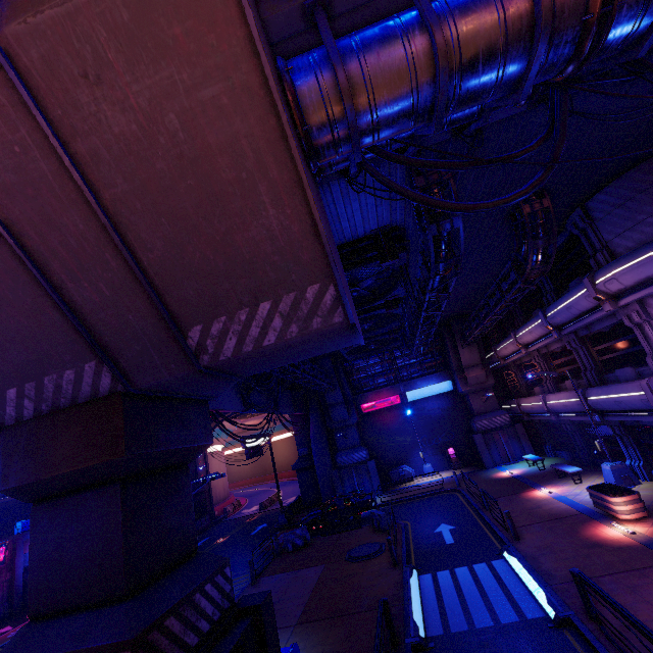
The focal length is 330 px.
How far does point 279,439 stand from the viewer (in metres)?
68.9

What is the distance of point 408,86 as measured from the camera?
5324 mm

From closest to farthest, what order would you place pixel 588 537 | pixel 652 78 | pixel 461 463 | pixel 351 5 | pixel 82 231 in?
pixel 82 231
pixel 351 5
pixel 652 78
pixel 588 537
pixel 461 463

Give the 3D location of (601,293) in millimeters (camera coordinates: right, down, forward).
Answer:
(11587, -1397, 13758)

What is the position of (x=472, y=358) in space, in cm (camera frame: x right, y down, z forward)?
(1302, 286, 2903)

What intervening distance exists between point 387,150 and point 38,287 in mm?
6763

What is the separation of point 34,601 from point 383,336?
21.1 metres

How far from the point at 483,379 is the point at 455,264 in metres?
21.3

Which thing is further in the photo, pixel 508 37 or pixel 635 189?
pixel 635 189

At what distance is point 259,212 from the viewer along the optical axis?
15.3ft

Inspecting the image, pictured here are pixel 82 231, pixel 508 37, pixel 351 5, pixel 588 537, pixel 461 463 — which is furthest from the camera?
pixel 461 463

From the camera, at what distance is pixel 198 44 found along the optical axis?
379 centimetres

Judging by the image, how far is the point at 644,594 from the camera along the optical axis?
8406mm

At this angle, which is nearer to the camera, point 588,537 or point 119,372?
point 119,372

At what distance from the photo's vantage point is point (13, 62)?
12.5 ft

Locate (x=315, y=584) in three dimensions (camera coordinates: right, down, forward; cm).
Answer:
(-46, 1109, 1405)

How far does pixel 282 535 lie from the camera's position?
79.4ft

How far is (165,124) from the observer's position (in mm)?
4145

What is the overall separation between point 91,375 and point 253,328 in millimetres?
3152

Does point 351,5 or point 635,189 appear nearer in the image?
point 351,5

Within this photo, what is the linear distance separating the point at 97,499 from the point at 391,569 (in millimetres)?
12297

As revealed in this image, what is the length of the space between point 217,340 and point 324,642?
10.5 metres

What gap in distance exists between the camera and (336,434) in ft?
102
